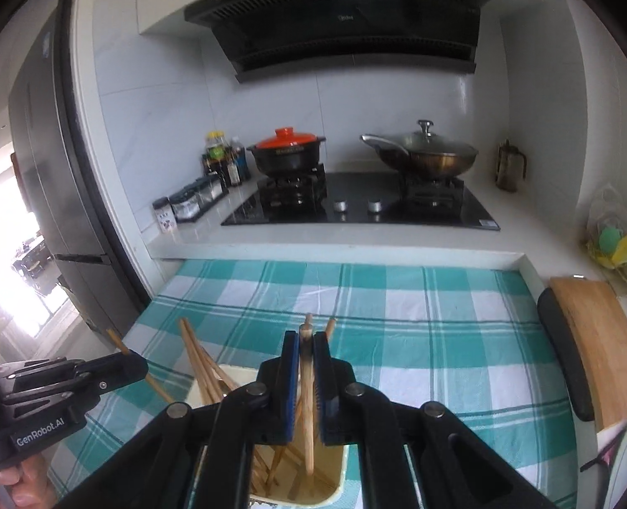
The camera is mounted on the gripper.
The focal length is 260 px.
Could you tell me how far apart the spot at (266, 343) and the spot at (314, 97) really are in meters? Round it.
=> 0.91m
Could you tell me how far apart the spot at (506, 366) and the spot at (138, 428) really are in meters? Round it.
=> 0.60m
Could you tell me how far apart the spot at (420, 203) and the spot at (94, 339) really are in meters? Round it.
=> 2.31m
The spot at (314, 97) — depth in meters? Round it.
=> 0.88m
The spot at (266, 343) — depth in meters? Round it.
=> 0.41m
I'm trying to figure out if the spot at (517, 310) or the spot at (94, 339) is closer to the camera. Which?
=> The spot at (517, 310)
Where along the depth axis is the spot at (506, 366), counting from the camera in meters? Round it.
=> 0.30m
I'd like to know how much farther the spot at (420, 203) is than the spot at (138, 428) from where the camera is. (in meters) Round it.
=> 0.40m
